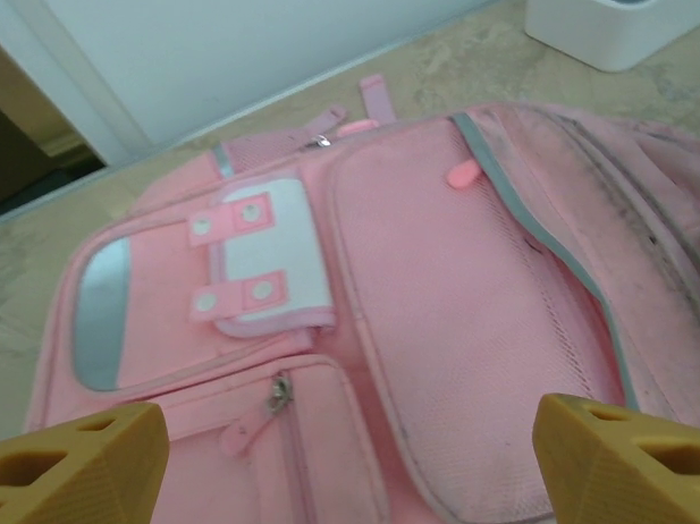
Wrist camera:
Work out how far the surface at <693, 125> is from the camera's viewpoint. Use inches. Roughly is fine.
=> 14 in.
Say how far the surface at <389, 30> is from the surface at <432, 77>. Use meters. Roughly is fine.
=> 0.15 m.
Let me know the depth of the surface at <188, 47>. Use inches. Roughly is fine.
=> 19 in.
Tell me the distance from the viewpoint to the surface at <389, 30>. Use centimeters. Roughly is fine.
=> 56 cm.
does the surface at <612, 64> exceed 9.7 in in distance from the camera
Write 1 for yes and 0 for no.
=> 1
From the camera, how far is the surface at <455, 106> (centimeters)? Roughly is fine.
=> 43 cm.
